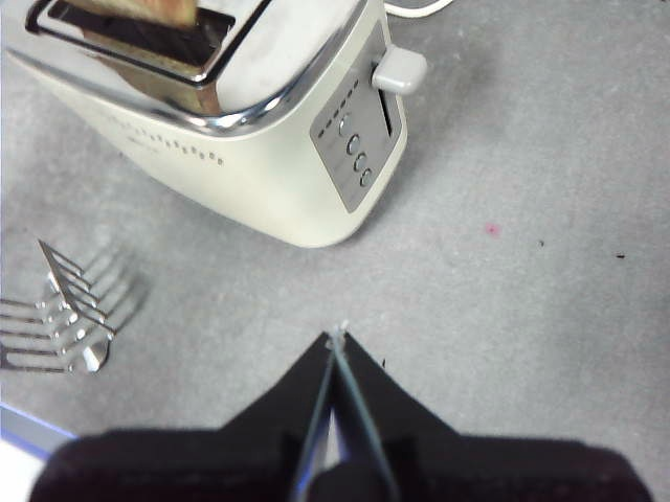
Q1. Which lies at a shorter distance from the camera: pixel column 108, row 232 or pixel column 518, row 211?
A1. Pixel column 518, row 211

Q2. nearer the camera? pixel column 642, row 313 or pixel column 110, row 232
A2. Pixel column 642, row 313

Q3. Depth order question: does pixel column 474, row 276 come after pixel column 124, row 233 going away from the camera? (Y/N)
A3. N

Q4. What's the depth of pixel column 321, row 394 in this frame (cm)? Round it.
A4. Approximately 9 centimetres

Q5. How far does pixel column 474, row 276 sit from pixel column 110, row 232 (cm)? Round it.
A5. Approximately 34 centimetres

